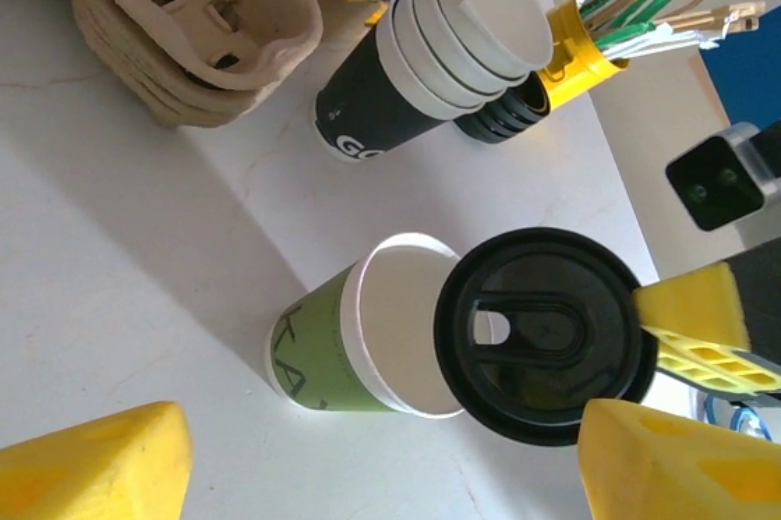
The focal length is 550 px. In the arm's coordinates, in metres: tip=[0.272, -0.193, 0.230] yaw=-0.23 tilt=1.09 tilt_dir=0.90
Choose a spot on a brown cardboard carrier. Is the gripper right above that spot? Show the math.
Brown cardboard carrier: at (200, 17)
Where the gripper would land: (77, 479)
Error right in the picture ≈ -0.002 m
Error up in the picture ≈ 0.241 m
Picture right, in the arm's axes = (cos(yaw), sin(yaw)) = (cos(-0.23), sin(-0.23)) = (0.974, -0.228)
Picture up, in the arm's axes = (-sin(yaw), cos(yaw)) = (0.228, 0.974)
Move = error right × picture right + error up × picture up = -0.002 × (0.974, -0.228) + 0.241 × (0.228, 0.974) = (0.053, 0.235) m
New position = tip + move = (0.272, -0.193) + (0.053, 0.235) = (0.325, 0.042) m
Distance to move = √(0.053² + 0.235²) = 0.241 m
Lined up (within 0.02 m)? 0.241 ≥ 0.02, so no
